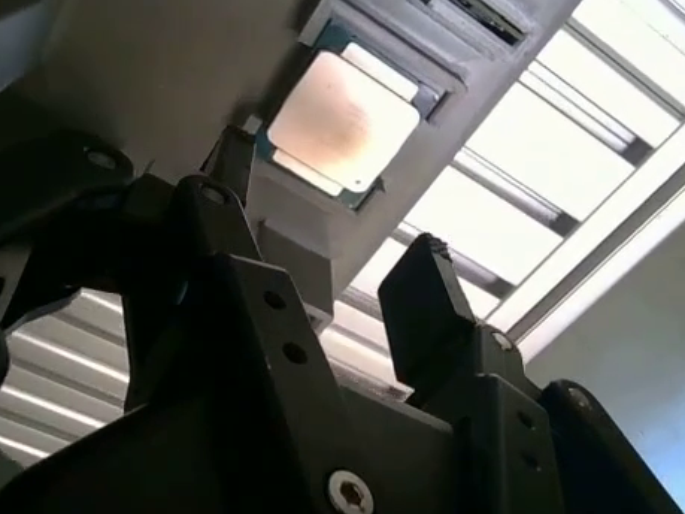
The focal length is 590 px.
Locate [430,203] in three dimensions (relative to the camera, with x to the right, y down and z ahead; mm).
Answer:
(36, -22, 244)

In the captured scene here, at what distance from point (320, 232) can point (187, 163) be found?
0.059 m

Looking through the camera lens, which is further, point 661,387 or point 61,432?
point 661,387

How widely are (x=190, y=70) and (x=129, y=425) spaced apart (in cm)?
15.7

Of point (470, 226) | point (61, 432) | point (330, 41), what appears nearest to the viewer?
point (330, 41)

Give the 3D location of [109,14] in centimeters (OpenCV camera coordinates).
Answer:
(-7.7, -8.0, 18.6)

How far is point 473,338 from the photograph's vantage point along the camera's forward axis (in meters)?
0.122

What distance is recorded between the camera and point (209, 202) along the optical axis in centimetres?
10.8

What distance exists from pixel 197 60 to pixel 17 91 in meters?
0.066

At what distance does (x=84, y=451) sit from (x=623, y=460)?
0.276 feet

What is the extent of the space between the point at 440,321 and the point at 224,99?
0.119m

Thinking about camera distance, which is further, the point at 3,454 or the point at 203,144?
the point at 203,144

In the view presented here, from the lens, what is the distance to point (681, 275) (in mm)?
1354

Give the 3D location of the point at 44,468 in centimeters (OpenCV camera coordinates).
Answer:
(-3.1, 2.2, 6.0)

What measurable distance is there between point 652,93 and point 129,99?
19.3cm

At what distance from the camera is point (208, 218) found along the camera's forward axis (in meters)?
0.102

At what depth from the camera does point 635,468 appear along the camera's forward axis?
0.101 meters

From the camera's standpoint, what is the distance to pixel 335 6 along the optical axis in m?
0.181

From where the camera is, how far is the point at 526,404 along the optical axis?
0.323ft

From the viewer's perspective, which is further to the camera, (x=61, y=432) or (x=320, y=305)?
(x=61, y=432)

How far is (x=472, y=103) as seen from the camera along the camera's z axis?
0.211 m

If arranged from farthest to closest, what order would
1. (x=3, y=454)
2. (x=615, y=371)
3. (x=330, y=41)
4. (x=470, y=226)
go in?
(x=615, y=371) → (x=470, y=226) → (x=330, y=41) → (x=3, y=454)

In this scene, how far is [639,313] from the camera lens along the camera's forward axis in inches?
55.64
